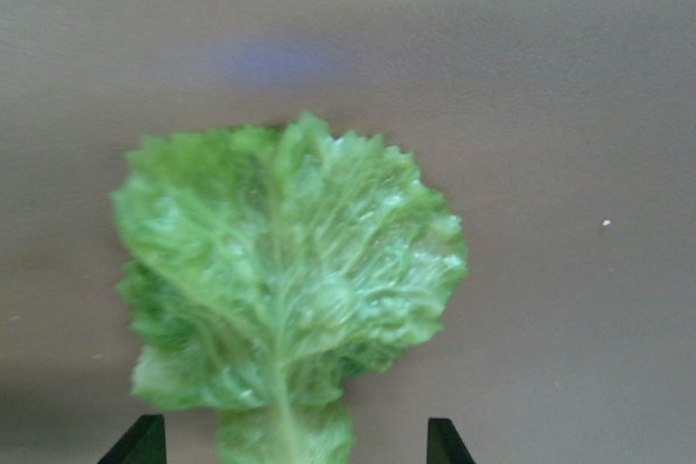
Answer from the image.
From the end effector fingertips to the lettuce at (297,254) it is 3 in.
